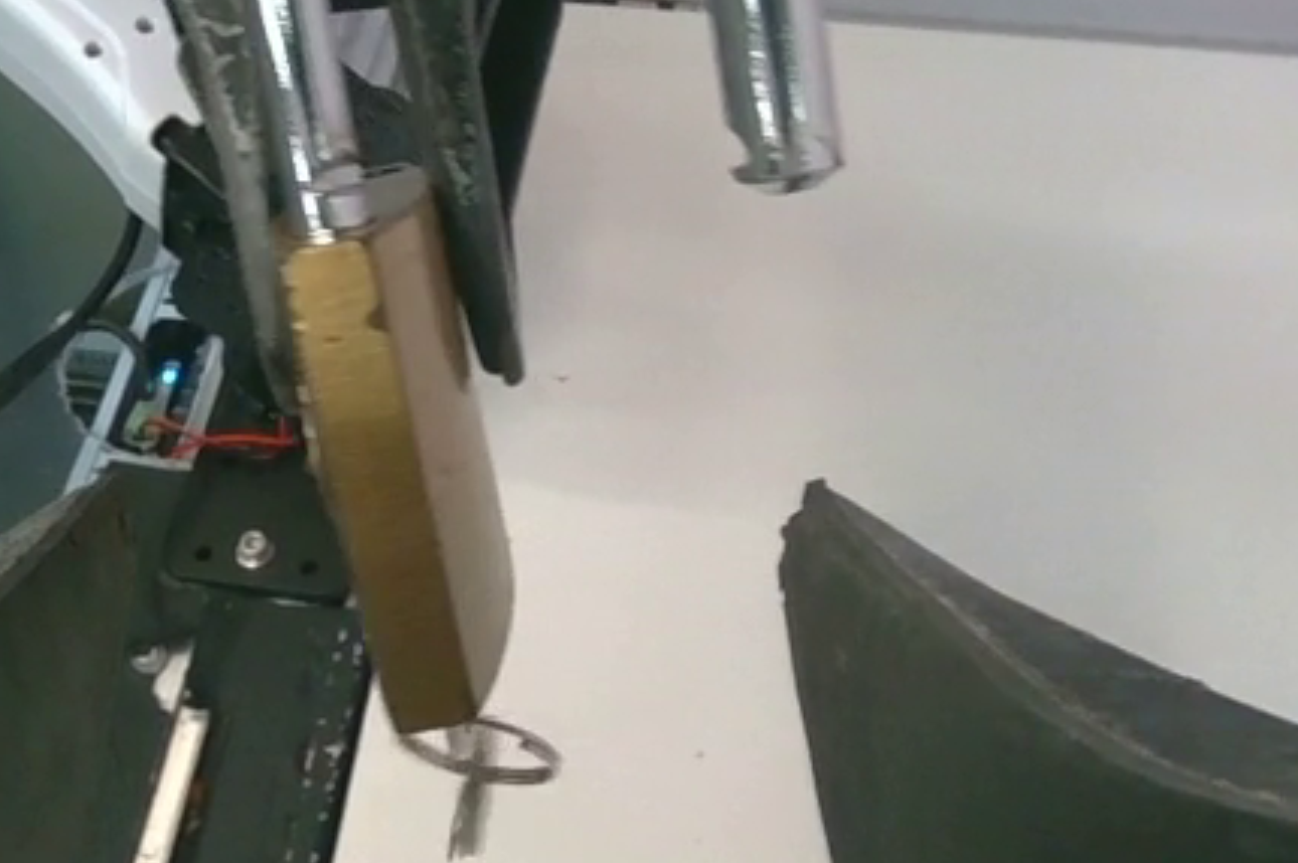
Based on the photo, the length of the large brass padlock at x=402, y=466 is estimated at 5.2 centimetres.
The camera sees the large brass padlock at x=402, y=466 at a depth of 12.5 centimetres.
